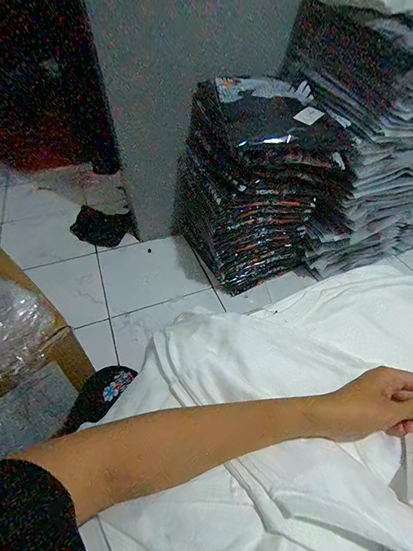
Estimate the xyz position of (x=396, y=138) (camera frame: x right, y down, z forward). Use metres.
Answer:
(0.411, -0.296, 0.679)

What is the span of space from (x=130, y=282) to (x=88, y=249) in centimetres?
26.5

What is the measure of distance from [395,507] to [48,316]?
1.640ft

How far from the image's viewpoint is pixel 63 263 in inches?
40.61

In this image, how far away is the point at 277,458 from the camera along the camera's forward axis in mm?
317

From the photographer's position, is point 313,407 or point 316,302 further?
point 316,302

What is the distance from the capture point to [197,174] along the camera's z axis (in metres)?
0.912

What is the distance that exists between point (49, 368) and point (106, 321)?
1.179 feet

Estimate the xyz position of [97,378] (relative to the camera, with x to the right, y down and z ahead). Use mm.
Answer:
(-191, 182, 584)

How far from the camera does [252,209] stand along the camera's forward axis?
30.36 inches

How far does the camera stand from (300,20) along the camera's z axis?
2.569ft

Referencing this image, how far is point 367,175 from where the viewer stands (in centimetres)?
72.9

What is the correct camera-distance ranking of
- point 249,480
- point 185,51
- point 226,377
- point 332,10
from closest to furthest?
1. point 249,480
2. point 226,377
3. point 185,51
4. point 332,10

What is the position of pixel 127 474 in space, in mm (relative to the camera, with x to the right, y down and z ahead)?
(-73, 187, 305)

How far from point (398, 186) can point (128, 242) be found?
824 millimetres

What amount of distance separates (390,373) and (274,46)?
817 millimetres

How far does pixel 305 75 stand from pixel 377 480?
893 millimetres

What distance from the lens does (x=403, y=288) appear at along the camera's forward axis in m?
0.451

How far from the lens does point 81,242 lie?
1150 millimetres

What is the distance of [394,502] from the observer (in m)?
0.282

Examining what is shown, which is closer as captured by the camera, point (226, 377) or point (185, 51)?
point (226, 377)

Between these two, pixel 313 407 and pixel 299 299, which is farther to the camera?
pixel 299 299

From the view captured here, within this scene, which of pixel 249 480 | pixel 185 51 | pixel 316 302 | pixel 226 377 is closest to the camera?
pixel 249 480
